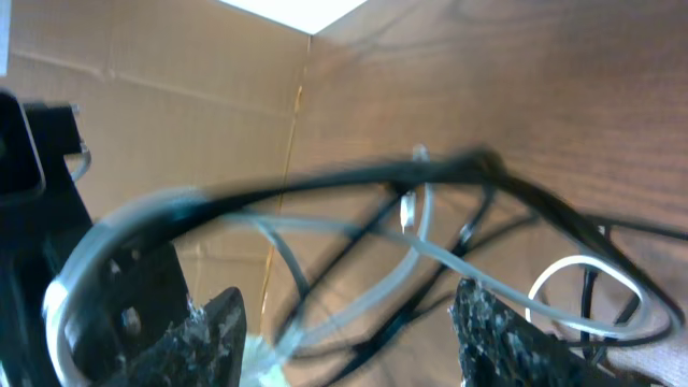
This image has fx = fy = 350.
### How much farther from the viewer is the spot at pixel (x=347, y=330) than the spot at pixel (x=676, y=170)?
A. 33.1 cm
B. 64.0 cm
A. 33.1 cm

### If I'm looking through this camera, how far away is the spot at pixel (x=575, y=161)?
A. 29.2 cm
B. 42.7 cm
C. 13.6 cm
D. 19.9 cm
A. 29.2 cm

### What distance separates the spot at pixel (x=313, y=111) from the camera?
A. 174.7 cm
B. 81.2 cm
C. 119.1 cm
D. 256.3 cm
B. 81.2 cm

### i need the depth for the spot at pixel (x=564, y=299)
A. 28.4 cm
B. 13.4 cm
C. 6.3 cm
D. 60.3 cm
A. 28.4 cm

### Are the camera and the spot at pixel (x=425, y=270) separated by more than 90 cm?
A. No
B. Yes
A. No

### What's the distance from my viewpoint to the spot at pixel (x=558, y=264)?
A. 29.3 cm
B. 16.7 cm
A. 29.3 cm

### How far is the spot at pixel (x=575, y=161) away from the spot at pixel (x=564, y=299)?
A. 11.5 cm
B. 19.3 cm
A. 11.5 cm

